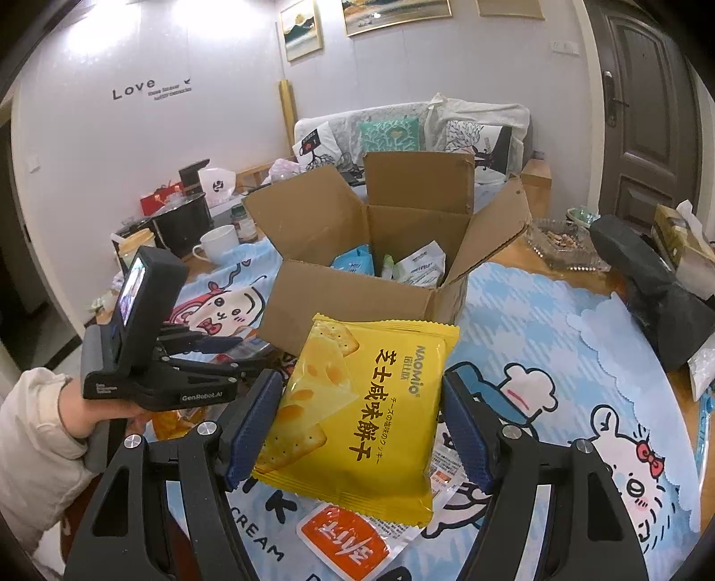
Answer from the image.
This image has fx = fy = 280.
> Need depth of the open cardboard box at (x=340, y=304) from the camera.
Around 19.0 cm.
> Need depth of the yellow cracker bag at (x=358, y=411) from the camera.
Around 10.7 cm.
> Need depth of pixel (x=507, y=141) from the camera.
Around 109.6 cm.
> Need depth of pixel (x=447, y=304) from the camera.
Around 20.5 cm.
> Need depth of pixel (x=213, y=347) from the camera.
Around 26.0 cm.
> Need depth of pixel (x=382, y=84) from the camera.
Around 142.6 cm.
